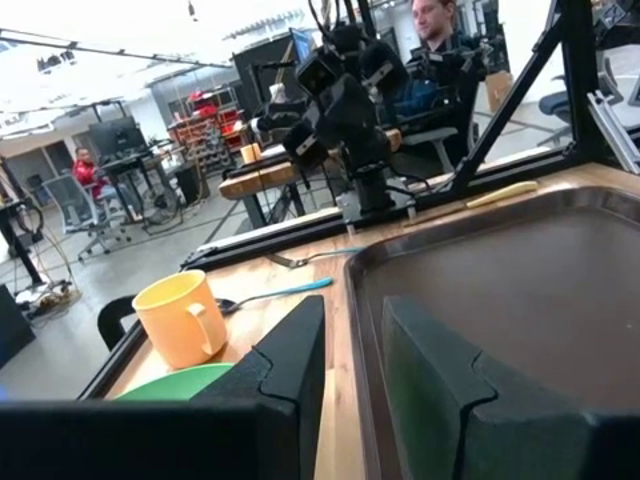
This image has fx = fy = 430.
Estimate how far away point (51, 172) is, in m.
5.02
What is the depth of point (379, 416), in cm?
33.3
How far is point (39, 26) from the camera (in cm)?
445.8
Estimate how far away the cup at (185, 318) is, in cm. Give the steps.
Physical size ≈ 8.3 cm
Opposite edges: (148, 337), (216, 304)
Size in the image = sqrt((216 - 148)^2 + (337 - 304)^2) = 76 px
Depth = focal length * physical size / size in the image = 430 * 8.3 / 76 = 47.0 cm
